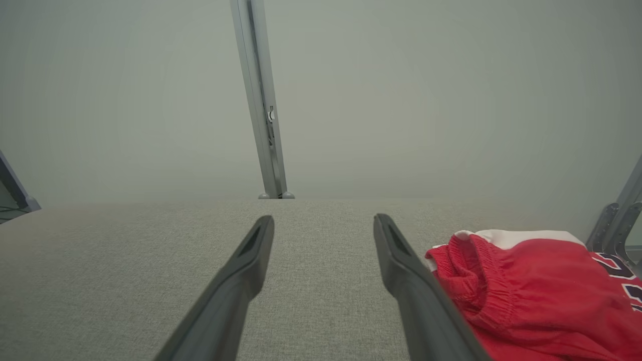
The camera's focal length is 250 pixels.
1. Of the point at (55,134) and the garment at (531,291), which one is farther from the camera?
The point at (55,134), I'd say.
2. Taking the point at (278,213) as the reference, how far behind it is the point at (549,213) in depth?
About 28.4 cm further away.
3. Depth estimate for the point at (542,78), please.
Around 56.4 cm.
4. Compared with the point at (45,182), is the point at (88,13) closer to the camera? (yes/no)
yes
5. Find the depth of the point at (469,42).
55.8 cm or so.
